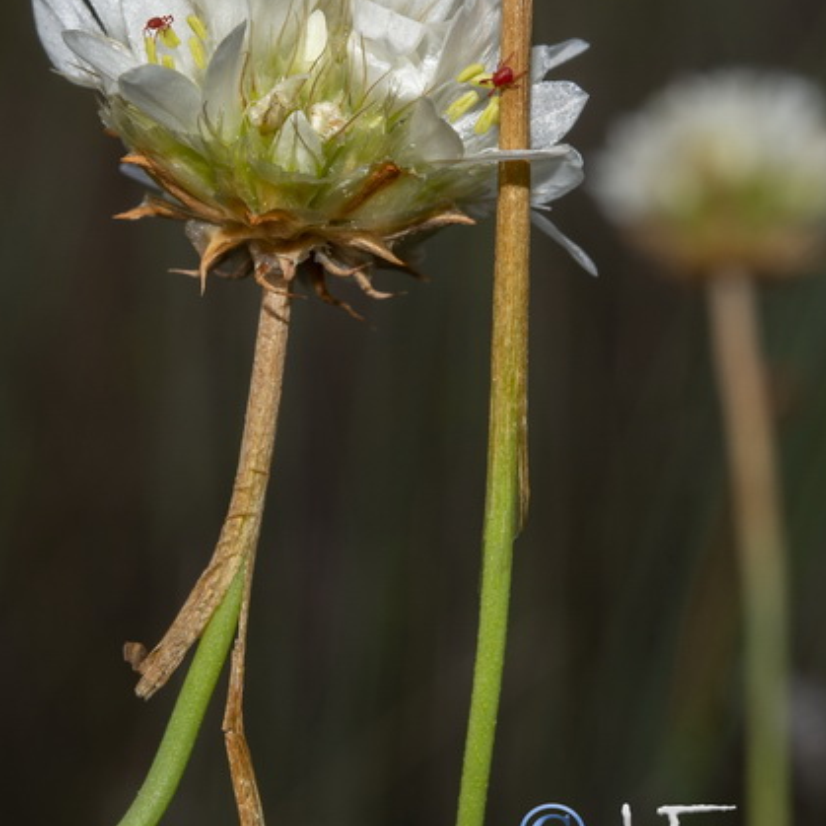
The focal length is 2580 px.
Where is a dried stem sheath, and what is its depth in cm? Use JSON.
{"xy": [241, 501], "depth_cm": 8.7}
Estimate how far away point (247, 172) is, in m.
0.094
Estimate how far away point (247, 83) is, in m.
0.096
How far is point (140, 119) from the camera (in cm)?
9.5
